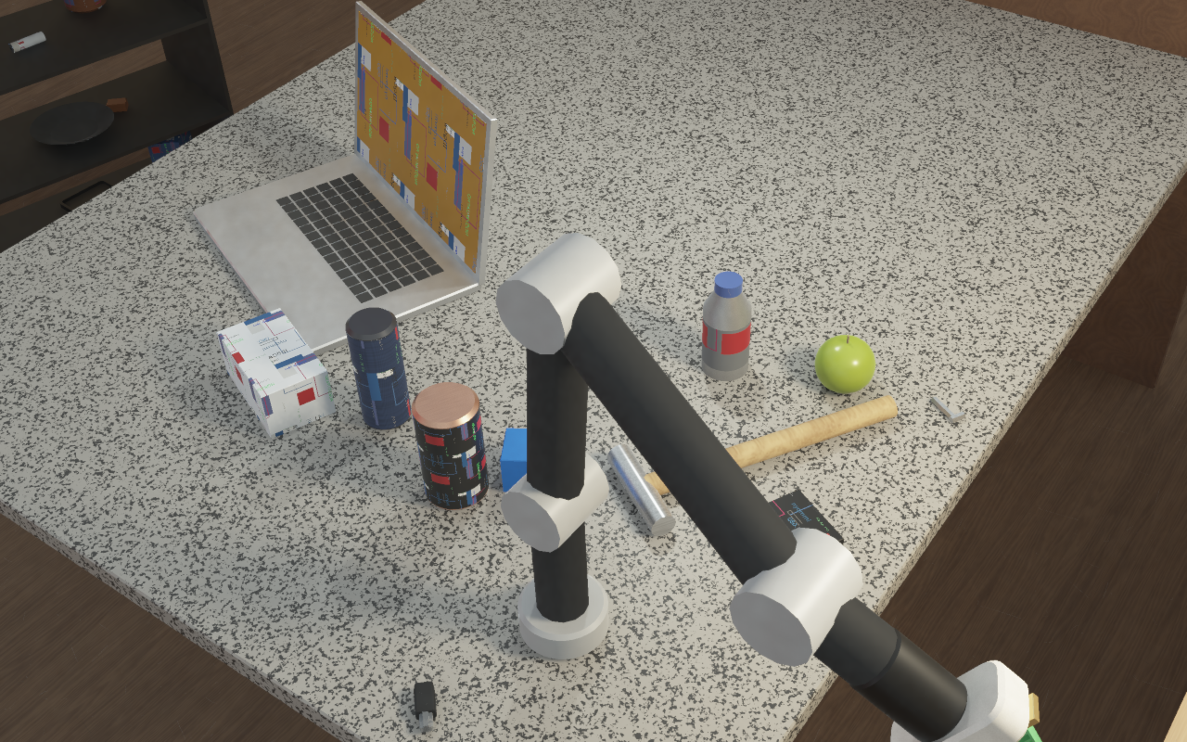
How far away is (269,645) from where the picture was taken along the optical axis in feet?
4.14

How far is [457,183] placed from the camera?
1624mm

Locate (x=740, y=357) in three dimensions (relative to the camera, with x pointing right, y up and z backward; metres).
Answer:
(0.161, 0.015, -1.498)

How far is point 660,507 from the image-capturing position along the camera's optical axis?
1.34 metres

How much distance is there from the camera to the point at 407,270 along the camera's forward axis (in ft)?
5.47

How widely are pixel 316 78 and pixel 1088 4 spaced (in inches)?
46.12

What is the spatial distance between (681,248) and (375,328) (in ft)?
1.54

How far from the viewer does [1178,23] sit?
199.9 cm

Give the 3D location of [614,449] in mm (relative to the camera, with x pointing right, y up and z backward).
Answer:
(22, -81, -1405)

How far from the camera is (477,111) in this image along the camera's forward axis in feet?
5.05

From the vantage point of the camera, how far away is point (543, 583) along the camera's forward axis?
3.933ft

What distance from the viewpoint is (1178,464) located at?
224.4 centimetres

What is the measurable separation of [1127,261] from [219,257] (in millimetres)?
1468

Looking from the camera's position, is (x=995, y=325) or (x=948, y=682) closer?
(x=948, y=682)

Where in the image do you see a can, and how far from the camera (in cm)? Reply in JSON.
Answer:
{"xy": [378, 367], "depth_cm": 140.9}

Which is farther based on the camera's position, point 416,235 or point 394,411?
point 416,235

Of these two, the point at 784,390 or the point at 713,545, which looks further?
the point at 784,390

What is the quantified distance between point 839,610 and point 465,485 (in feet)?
1.78

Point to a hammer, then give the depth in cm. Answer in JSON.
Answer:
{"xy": [744, 454], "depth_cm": 139.7}
